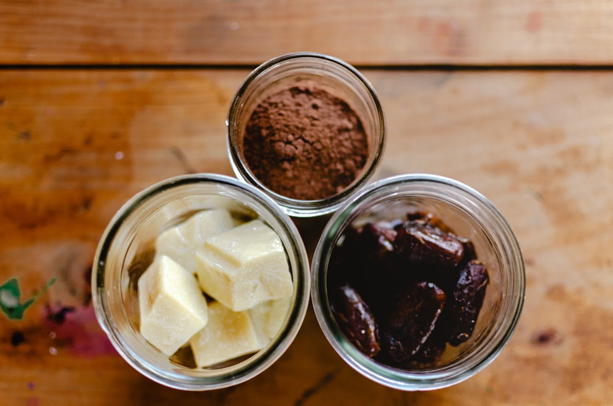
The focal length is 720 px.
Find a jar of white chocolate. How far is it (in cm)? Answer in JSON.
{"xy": [193, 286], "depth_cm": 30.9}
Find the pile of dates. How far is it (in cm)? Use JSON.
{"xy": [406, 289], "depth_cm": 31.5}
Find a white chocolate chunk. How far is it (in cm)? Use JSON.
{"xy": [170, 305], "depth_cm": 29.4}
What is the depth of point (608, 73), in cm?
38.5
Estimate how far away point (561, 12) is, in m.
0.385
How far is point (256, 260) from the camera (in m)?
0.293
